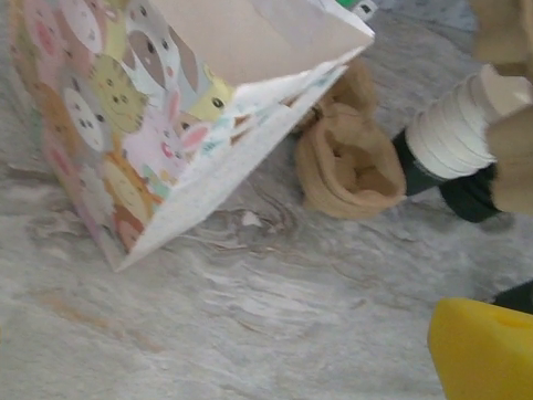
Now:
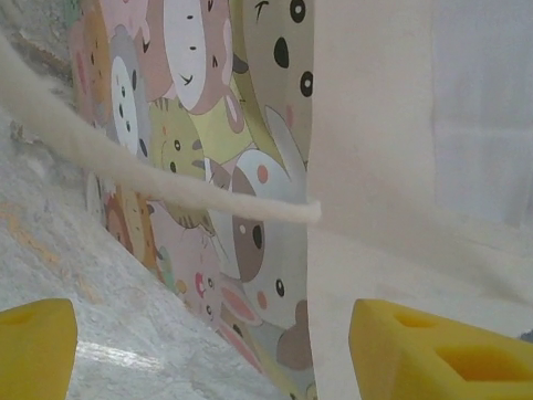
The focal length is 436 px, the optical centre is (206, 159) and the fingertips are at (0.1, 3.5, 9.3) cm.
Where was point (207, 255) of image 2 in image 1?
[155, 120]
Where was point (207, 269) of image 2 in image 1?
[161, 128]
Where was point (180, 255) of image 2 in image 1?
[151, 150]
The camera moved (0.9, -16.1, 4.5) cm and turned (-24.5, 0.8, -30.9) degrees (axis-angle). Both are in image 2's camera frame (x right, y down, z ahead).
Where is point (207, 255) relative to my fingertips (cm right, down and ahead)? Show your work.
In image 1: (155, 120)
Lens distortion: small
Without the rotation = (155, 120) rotated by (24.5, -0.8, 30.9) degrees = (227, -106)
Parallax in y = -106 − 255 = -361 px
Pixels from centre = -106 − 159 = -265 px
Depth = (focal length × move down − pixels from centre × move ahead) ÷ parallax = (436 × (-16.1) − (-265) × 4.5) ÷ (-361) = (-7019.6 − (-1192.5)) ÷ (-361) = -5827.1 ÷ (-361) = 16.1 cm
Right of the camera = (x − centre x) × depth ÷ focal length = (207 − 206) × 16.1 ÷ 436 = 0.0 cm
Down from the camera = (y − centre y) × depth ÷ focal length = (255 − 159) × 16.1 ÷ 436 = 3.5 cm
From the fingertips = (right, down, depth) − fingertips = (0.0, 3.5, 16.1) − (0.1, 3.5, 9.3) = (-0.1, 0.0, 6.8) cm
Would the fingertips close on that exact spot? no
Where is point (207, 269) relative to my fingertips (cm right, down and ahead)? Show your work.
In image 1: (161, 128)
Lens distortion: small
Without the rotation = (161, 128) rotated by (24.5, -0.8, 30.9) degrees = (228, -93)
Parallax in y = -93 − 269 = -362 px
Pixels from centre = -93 − 159 = -252 px
Depth = (focal length × move down − pixels from centre × move ahead) ÷ parallax = (436 × (-16.1) − (-252) × 4.5) ÷ (-362) = (-7019.6 − (-1134)) ÷ (-362) = -5885.6 ÷ (-362) = 16.3 cm
Right of the camera = (x − centre x) × depth ÷ focal length = (207 − 206) × 16.3 ÷ 436 = 0.0 cm
Down from the camera = (y − centre y) × depth ÷ focal length = (269 − 159) × 16.3 ÷ 436 = 4.1 cm
From the fingertips = (right, down, depth) − fingertips = (0.0, 4.1, 16.3) − (0.1, 3.5, 9.3) = (-0.1, 0.6, 7.0) cm
Would the fingertips close on that exact spot? no
